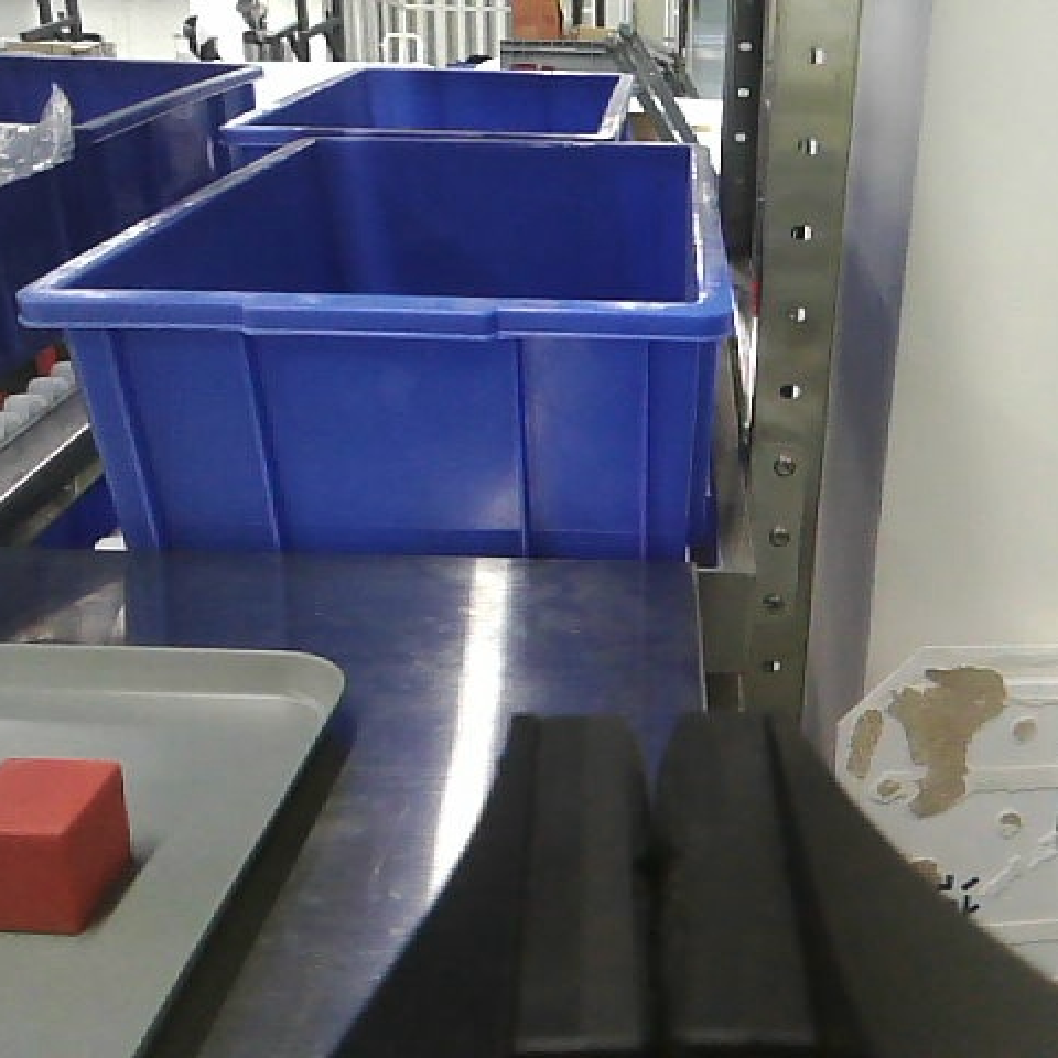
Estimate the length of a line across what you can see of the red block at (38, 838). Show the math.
Physical span ≈ 4.8 cm
Edges: (38, 759), (38, 933)
Apparent span = 933 - 759 = 174 px
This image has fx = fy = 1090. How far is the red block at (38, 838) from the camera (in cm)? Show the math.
Distance = focal length * physical span / apparent span = 1090 * 4.8 / 174 = 30.1 cm
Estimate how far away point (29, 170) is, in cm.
74.2
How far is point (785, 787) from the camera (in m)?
0.10
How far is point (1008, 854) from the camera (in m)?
0.84
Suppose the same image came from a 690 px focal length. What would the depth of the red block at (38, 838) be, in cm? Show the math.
Distance = focal length * physical span / apparent span = 690 * 4.8 / 174 = 19.0 cm
